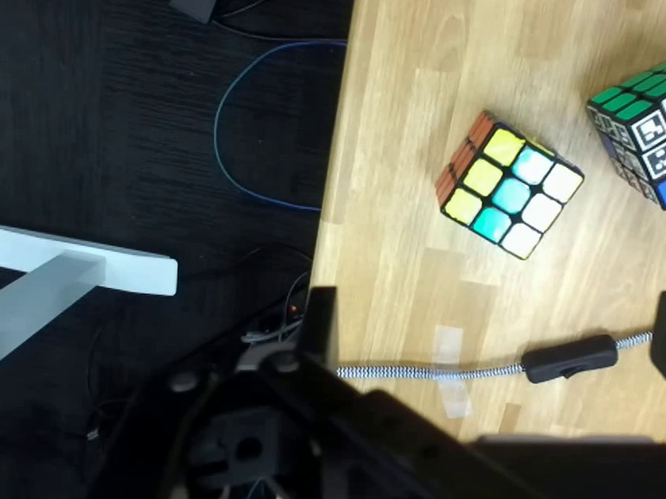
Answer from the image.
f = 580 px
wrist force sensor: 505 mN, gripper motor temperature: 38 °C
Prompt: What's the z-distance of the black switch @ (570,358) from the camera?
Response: 35.5 cm

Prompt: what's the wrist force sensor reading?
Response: 505 mN

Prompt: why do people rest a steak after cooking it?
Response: resting lets the juices settle back into the meat so fewer run out when you cut it.

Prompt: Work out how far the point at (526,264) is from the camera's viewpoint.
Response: 35.9 cm

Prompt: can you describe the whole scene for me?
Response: it's a view looking down at the edge of a light wooden table, with a colorful puzzle cube on it and another cube with black and white patterns partly cut off at the right. a striped cord with a black inline switch runs across the table, held down by a piece of clear tape. to the left is a dark floor with some cables and a white leg-like piece, and dark gripper parts fill the bottom.

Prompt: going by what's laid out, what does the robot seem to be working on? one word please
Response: cubes

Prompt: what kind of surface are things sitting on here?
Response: they're on a light wooden tabletop with a dark floor visible beside it.

